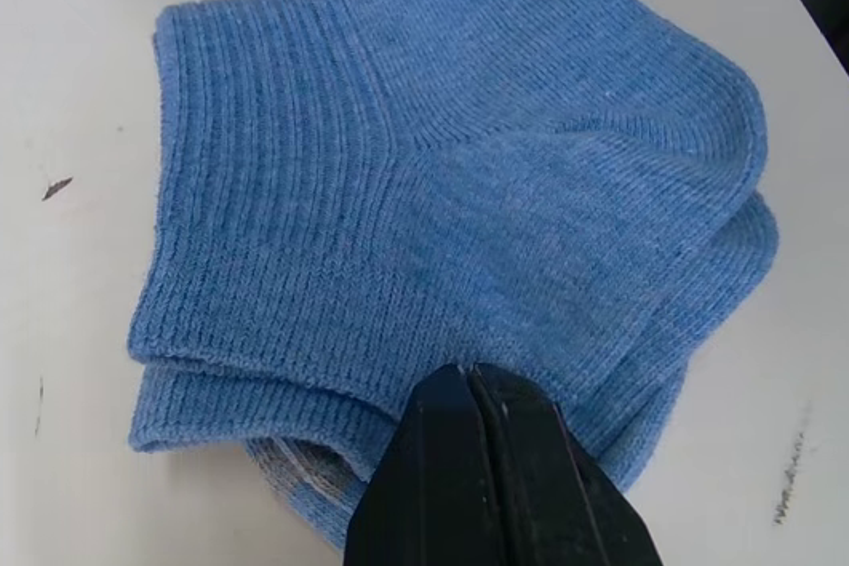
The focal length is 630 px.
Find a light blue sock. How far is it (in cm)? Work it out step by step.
Pixel: (450, 152)
Endpoints: (142, 292), (762, 168)
Apparent span = sqrt((762 - 142)^2 + (292 - 168)^2) = 632 px
Actual span ≈ 9.7 cm
Depth = focal length * actual span / apparent span = 630 * 9.7 / 632 = 9.7 cm
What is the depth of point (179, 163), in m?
0.10
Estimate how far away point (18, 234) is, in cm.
12.8
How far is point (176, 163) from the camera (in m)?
0.10
